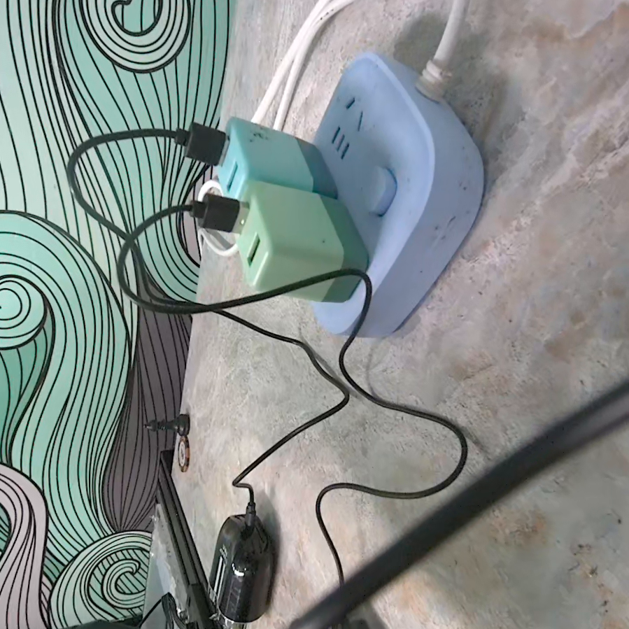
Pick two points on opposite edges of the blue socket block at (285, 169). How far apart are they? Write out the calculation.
Physical span ~ 4.9 cm
Endpoints: (224, 156), (332, 179)
Span in the image = sqrt((332 - 224)**2 + (179 - 156)**2) = 110 px
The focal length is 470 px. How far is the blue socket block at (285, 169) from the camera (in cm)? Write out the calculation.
Depth = focal length * physical span / span in the image = 470 * 4.9 / 110 = 20.9 cm
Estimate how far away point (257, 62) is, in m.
0.39
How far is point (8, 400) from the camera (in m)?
0.53
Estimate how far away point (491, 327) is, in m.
0.17
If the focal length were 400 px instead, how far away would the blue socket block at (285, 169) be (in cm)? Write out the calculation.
Depth = focal length * physical span / span in the image = 400 * 4.9 / 110 = 17.8 cm
